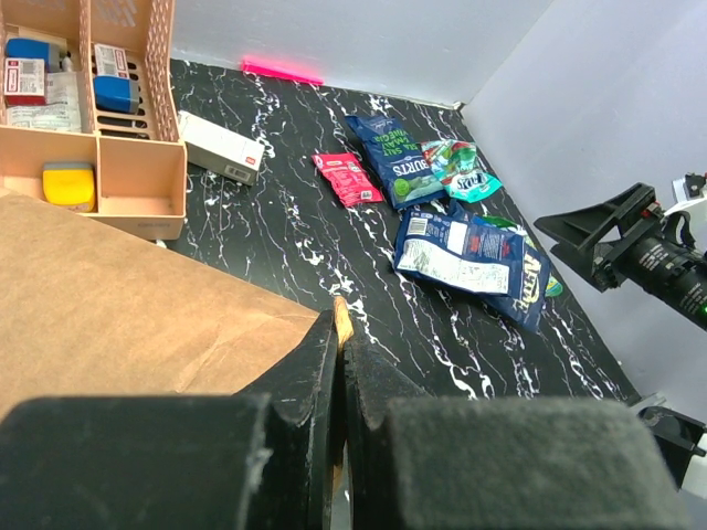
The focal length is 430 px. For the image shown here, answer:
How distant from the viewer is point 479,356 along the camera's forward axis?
2.026 ft

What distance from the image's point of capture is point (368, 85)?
885 mm

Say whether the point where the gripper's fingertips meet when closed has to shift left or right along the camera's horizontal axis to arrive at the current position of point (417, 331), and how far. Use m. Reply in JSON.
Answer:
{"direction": "right", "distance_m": 0.098}

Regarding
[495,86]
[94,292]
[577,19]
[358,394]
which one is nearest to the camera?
[358,394]

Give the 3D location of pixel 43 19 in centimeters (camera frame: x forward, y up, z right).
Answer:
(53.4, 31.1, -37.7)

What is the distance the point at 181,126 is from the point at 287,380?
538mm

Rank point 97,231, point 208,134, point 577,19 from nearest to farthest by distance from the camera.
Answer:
point 97,231
point 208,134
point 577,19

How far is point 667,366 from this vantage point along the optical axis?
74.5 centimetres

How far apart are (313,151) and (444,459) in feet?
2.284

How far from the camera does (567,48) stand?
85.0 cm

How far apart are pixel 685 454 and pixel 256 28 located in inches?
32.28

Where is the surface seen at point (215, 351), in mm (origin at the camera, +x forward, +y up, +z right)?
(210, -41, -63)

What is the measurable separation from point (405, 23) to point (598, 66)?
37.1 centimetres

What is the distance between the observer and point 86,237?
272 mm

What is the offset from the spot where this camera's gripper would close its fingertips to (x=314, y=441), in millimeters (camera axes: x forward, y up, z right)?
(-96, -3, -2)

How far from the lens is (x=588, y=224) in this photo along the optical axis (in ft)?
1.619

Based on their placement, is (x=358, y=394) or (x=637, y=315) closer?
(x=358, y=394)

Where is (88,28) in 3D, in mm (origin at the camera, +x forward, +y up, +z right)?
(467, 263, -281)

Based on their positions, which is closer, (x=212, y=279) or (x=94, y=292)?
(x=94, y=292)

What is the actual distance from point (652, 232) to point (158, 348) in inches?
19.99

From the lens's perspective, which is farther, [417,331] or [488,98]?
[488,98]

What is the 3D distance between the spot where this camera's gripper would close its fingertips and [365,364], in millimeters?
54

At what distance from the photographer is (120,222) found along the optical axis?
43.8 centimetres

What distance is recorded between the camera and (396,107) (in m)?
0.900

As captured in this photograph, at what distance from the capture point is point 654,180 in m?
0.735

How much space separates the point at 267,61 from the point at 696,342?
86.8 centimetres

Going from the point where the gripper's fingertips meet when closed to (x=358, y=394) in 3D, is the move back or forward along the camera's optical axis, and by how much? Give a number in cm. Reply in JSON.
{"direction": "back", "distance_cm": 7.0}
